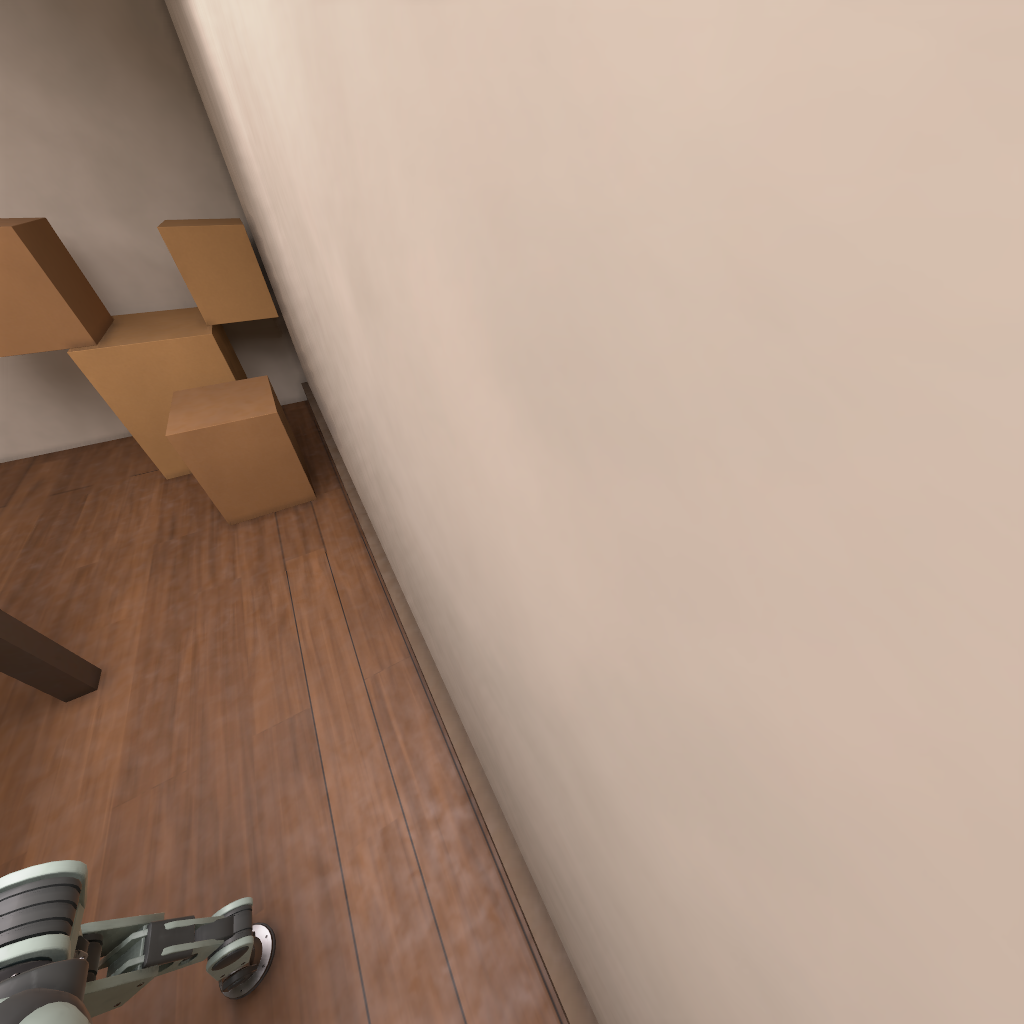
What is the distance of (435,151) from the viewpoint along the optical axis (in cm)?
12.4

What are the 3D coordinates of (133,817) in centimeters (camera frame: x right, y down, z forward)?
(-90.5, 73.0, 86.9)

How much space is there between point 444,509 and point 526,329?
19.6cm

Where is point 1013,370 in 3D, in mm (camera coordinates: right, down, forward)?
(55, -15, 40)

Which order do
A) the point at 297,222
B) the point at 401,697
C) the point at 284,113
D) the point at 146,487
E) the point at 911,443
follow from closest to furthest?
the point at 911,443 → the point at 284,113 → the point at 297,222 → the point at 401,697 → the point at 146,487

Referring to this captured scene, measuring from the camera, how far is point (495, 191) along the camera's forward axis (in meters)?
0.10

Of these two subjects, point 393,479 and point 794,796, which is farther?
point 393,479

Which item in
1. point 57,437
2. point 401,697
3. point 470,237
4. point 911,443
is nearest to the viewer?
point 911,443

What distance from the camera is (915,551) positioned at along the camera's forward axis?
0.05 metres

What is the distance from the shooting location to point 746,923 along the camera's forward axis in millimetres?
122

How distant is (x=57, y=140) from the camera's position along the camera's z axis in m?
1.47

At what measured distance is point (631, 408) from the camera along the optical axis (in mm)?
88

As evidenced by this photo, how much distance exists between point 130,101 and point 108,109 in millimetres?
90

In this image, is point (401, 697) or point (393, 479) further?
point (401, 697)

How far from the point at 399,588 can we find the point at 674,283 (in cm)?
125.7

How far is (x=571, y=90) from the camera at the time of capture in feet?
0.24

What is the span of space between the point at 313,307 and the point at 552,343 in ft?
2.21

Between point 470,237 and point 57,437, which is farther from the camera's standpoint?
point 57,437

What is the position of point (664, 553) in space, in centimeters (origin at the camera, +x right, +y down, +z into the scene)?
(4.0, 1.1, 9.5)

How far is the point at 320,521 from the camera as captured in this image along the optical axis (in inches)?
63.88

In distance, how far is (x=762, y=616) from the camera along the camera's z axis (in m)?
0.08

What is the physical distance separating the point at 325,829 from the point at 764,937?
3.591 ft

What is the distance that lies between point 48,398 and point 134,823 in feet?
7.32
